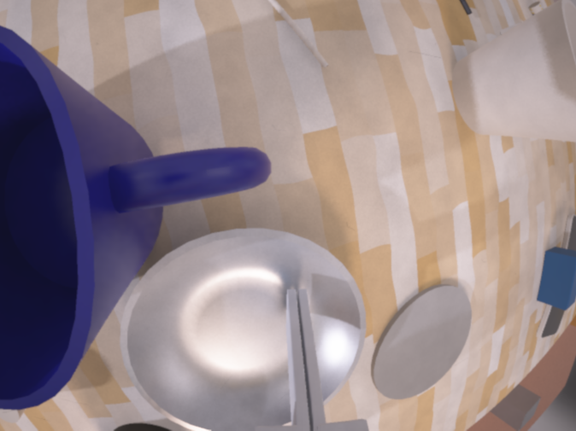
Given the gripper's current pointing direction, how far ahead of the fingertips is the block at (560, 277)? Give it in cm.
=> The axial distance from the jaws to the block at (560, 277) is 3.8 cm.
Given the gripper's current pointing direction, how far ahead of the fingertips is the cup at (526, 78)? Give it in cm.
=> The axial distance from the jaws to the cup at (526, 78) is 1.7 cm.
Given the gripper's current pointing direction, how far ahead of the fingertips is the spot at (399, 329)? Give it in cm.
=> The axial distance from the jaws to the spot at (399, 329) is 1.4 cm.
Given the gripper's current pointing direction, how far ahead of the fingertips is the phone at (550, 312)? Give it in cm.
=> The axial distance from the jaws to the phone at (550, 312) is 4.3 cm.
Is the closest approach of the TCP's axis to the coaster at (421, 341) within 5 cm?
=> no
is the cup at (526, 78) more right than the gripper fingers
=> yes
